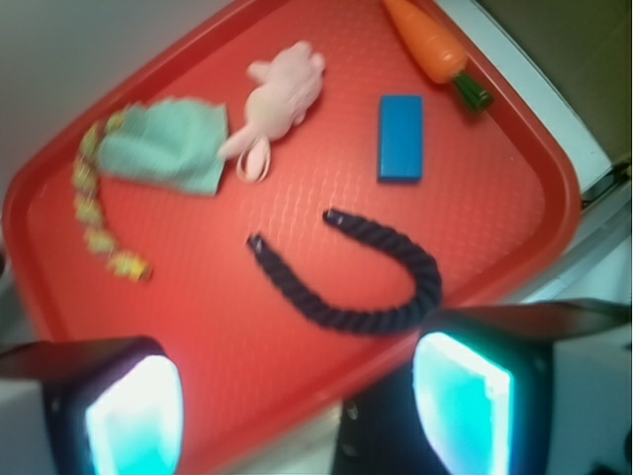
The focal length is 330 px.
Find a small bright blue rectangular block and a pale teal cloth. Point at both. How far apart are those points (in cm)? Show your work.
Small bright blue rectangular block: pixel (401, 111), depth ≈ 22.7 cm
Pale teal cloth: pixel (165, 143), depth ≈ 23.9 cm
Gap in the image plane ≈ 17.2 cm
Depth gap = 23.9 - 22.7 = 1.2 cm
Straight-line distance = √(gap in the image plane² + depth gap²) = √(17.2² + 1.2²) = 17.2 cm
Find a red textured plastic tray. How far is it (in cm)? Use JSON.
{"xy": [493, 208], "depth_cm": 22.6}
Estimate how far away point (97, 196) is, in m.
0.273
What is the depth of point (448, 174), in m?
0.233
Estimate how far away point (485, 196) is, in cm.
22.8
